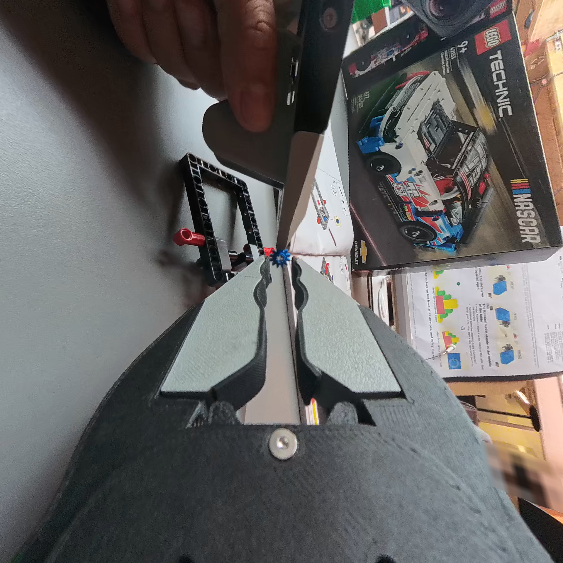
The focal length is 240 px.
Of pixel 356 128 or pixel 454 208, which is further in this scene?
pixel 356 128

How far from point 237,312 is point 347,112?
57.4cm

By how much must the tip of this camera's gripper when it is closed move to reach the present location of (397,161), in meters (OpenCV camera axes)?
(0.210, -0.203, 0.273)

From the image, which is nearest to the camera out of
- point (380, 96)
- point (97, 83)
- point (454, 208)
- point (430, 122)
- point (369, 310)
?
point (369, 310)

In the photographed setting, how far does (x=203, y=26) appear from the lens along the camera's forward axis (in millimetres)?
102

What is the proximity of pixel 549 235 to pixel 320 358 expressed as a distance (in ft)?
1.31

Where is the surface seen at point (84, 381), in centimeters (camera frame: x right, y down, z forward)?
(-8.6, 4.3, 10.3)

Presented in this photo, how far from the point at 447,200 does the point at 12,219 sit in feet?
1.54

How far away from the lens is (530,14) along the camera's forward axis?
423.7 centimetres

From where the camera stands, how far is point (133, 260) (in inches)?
4.90

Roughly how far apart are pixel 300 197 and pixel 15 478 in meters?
0.16

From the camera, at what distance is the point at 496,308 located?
455 mm

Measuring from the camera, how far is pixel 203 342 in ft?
0.26

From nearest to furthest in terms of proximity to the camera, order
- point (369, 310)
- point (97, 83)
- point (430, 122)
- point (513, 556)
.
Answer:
1. point (513, 556)
2. point (369, 310)
3. point (97, 83)
4. point (430, 122)

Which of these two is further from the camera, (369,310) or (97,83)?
(97,83)

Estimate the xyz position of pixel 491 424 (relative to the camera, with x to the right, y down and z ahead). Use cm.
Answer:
(404.9, 275.9, 455.9)

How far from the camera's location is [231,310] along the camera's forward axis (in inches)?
3.63

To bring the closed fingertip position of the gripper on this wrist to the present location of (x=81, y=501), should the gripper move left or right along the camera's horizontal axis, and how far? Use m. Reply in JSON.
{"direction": "left", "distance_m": 0.037}

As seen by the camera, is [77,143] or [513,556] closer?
[513,556]

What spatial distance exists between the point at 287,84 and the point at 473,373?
56.9 cm

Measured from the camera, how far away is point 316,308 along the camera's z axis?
9.4cm

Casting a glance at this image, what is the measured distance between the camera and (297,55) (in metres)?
0.11

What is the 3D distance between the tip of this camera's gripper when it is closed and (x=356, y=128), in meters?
0.47

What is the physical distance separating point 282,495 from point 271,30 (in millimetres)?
150

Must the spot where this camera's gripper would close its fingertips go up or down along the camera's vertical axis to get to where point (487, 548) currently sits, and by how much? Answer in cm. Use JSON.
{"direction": "down", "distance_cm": 5.7}

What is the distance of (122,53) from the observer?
12.9 cm

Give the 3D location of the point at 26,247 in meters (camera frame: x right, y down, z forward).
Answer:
(-0.100, -0.013, 0.093)
